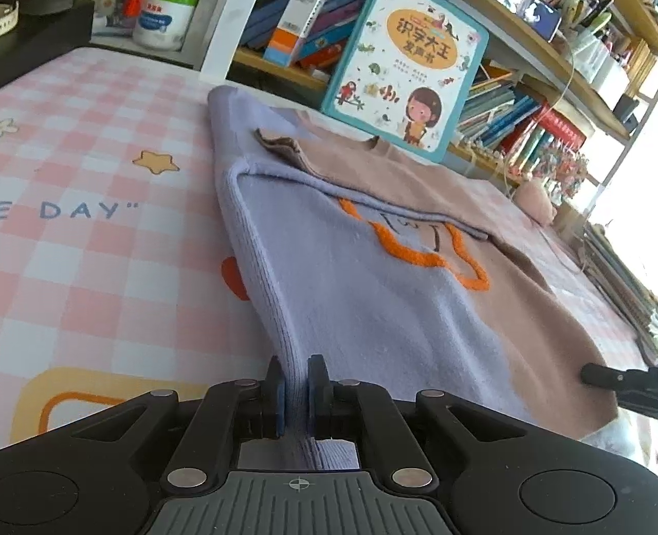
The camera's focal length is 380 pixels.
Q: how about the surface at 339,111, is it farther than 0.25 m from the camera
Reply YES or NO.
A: YES
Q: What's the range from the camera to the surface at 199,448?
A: about 0.065 m
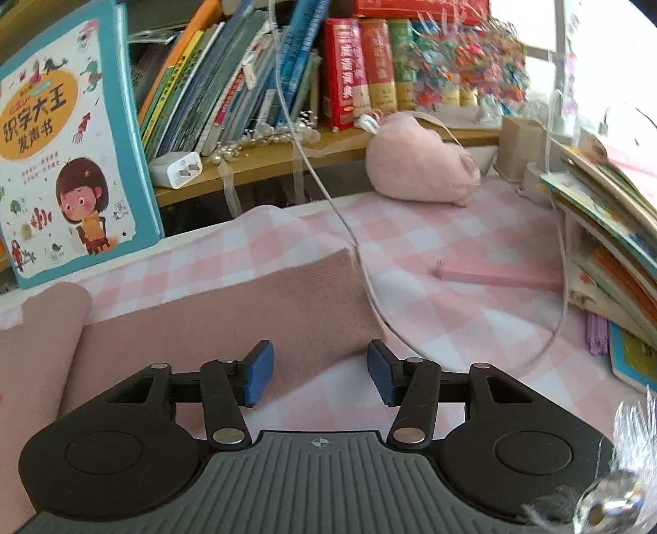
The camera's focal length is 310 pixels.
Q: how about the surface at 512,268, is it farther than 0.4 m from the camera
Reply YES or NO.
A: NO
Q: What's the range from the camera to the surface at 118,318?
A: about 0.198 m
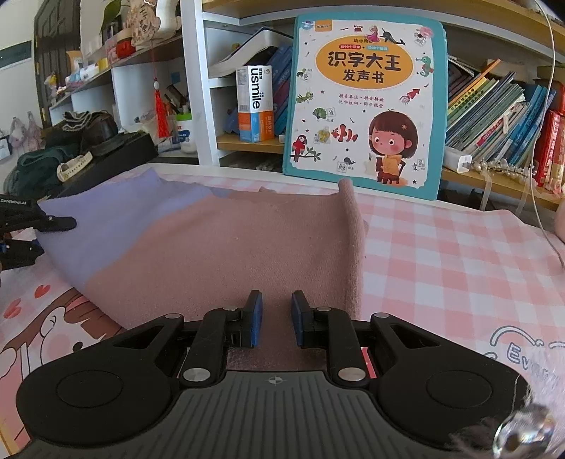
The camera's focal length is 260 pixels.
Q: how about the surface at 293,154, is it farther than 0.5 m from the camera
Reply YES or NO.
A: NO
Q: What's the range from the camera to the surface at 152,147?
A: about 0.608 m
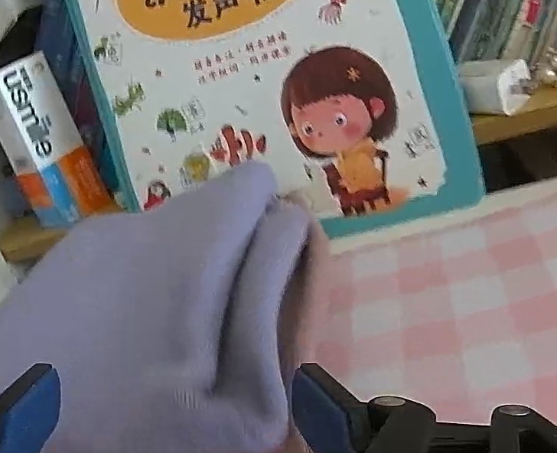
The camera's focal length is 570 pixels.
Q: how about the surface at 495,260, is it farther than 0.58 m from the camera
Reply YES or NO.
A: NO
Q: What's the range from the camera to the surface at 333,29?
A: about 0.343 m
